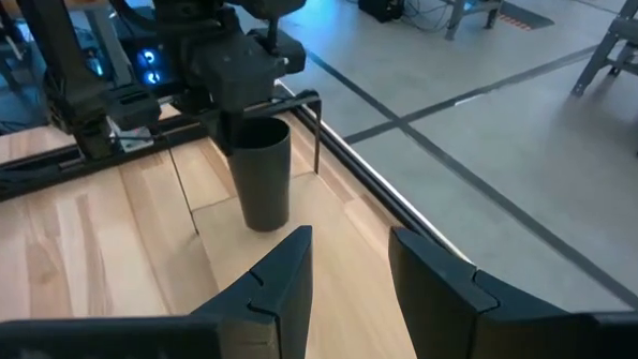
1. So which is further, the black tumbler at [262, 174] or the spot at [11, 198]?
spot at [11, 198]
2. Determine whether the spot at [366, 229] is positioned farther from the camera than the spot at [469, 17].
No
3. From this vantage point, how far off is the spot at [591, 69]? Give it in cm. Leave out the unit.
241.1
